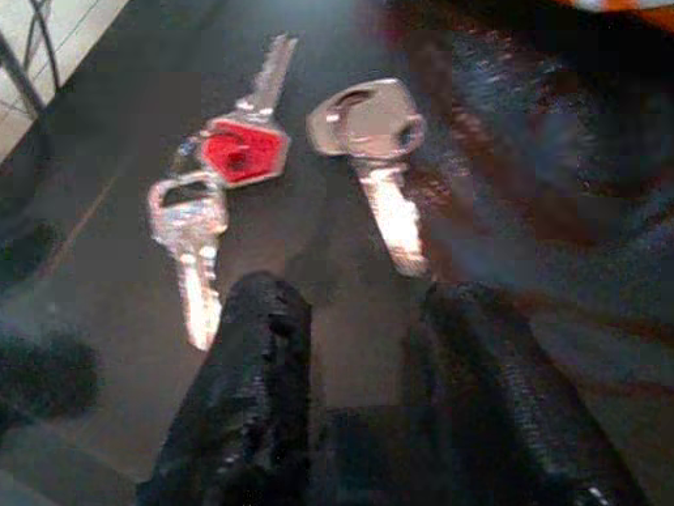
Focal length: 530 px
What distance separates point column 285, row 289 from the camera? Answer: That's 92 mm.
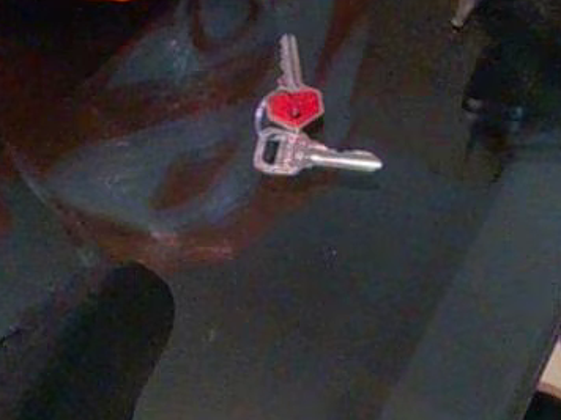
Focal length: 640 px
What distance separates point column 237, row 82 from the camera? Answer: That's 258 mm.
